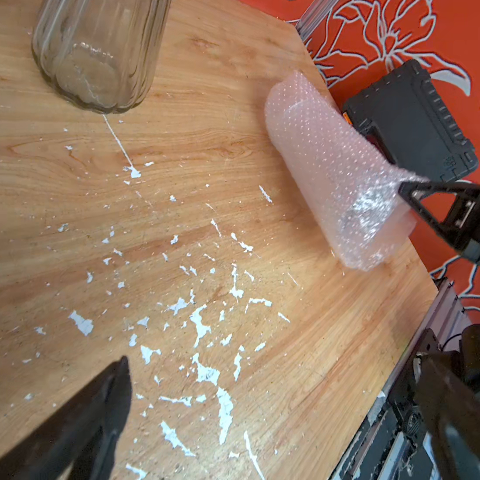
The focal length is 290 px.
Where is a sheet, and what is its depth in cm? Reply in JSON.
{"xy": [330, 169], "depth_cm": 36.5}
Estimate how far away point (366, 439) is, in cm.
34.5
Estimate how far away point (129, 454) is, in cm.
20.5
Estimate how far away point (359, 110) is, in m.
0.675
